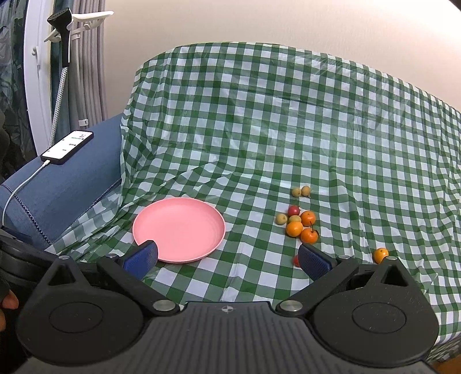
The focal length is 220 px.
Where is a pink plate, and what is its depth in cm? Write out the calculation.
Position in the image: (186, 227)
Edge pixels: (132, 230), (225, 230)
Size in pixels = 225 - 132 = 93 px
True size ≈ 19.7 cm
Distance = focal length * true size / size in pixels = 220 * 19.7 / 93 = 46.6 cm
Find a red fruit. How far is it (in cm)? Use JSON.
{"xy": [293, 211], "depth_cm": 51.9}
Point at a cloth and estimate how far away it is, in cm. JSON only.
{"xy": [229, 126], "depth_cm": 70.3}
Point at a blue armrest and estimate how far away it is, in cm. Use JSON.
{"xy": [61, 192], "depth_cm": 34.3}
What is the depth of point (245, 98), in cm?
68.2
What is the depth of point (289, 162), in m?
0.67
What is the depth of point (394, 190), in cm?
55.1
